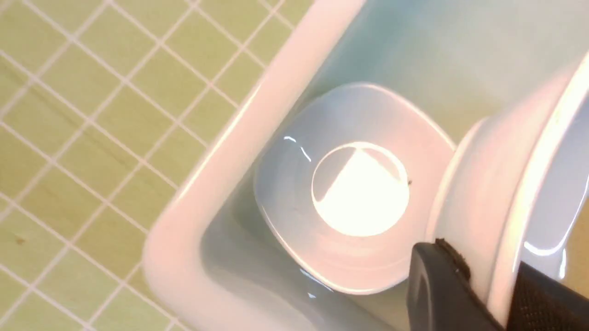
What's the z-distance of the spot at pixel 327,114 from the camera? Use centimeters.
~32.0 cm.
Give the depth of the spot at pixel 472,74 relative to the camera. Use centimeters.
~36.4 cm.
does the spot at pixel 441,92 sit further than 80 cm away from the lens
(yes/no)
No.
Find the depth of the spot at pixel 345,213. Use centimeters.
~32.8 cm.
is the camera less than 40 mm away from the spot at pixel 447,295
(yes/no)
No.
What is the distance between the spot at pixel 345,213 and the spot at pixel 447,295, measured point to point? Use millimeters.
~239 mm.
